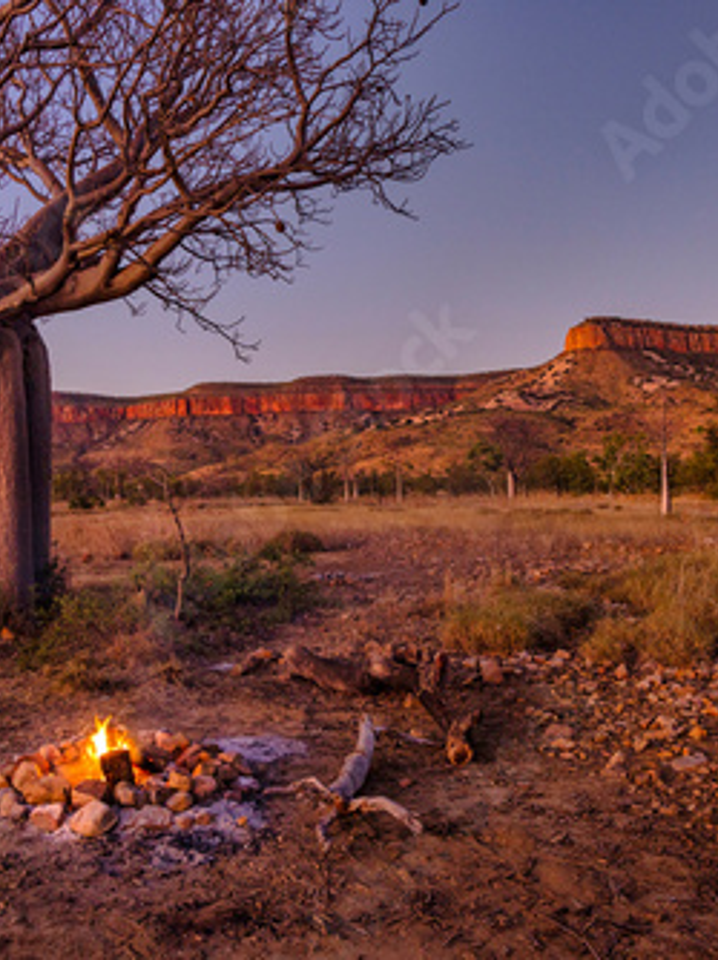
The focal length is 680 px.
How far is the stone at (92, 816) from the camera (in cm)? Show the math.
Edges: (68, 819), (117, 819)
Physical span ≈ 20.0 cm
Apparent span = 117 - 68 = 49 px
Distance = focal length × physical span / apparent span = 680 × 20.0 / 49 = 277.6 cm
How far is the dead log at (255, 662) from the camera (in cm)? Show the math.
Edges: (230, 674), (275, 651)
Physical span ≈ 40.8 cm
Apparent span = √((275 - 230)² + (674 - 651)²) = 51 px
Distance = focal length × physical span / apparent span = 680 × 40.8 / 51 = 544.0 cm
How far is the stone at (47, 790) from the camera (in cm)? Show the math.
Edges: (19, 789), (70, 785)
Physical span ≈ 22.6 cm
Apparent span = √((70 - 19)² + (789 - 785)²) = 51 px
Distance = focal length × physical span / apparent span = 680 × 22.6 / 51 = 301.3 cm
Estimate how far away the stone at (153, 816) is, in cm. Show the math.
Edges: (127, 819), (173, 820)
Physical span ≈ 18.5 cm
Apparent span = √((173 - 127)² + (820 - 819)²) = 46 px
Distance = focal length × physical span / apparent span = 680 × 18.5 / 46 = 273.5 cm
